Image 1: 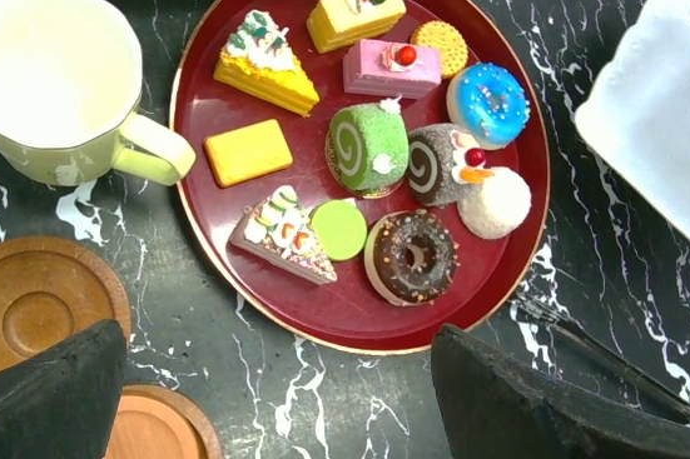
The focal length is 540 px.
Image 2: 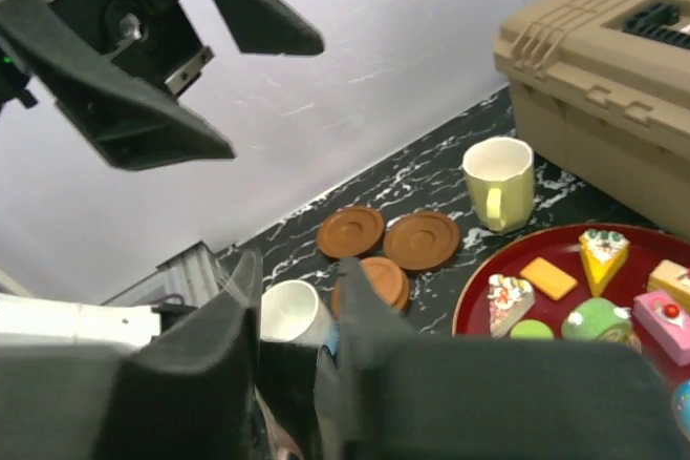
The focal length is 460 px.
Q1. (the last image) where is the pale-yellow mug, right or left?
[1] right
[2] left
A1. 1

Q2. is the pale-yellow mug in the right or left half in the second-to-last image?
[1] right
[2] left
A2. 2

